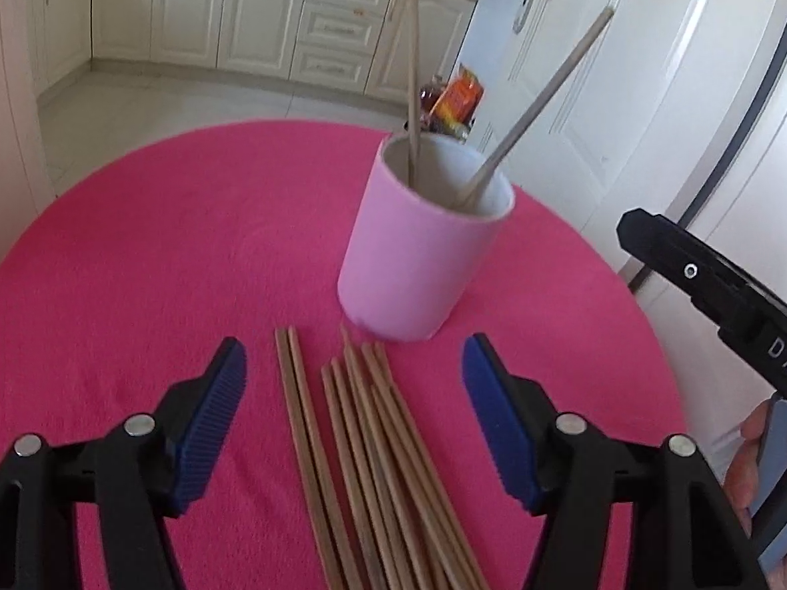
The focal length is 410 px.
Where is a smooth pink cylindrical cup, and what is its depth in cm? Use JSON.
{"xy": [413, 254], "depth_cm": 19.4}
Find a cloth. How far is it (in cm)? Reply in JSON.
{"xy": [202, 236], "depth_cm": 25.5}
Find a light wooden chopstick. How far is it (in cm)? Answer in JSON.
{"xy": [321, 528], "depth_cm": 14.6}
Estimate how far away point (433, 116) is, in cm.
157.0
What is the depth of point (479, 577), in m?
0.14
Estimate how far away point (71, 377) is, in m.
0.16
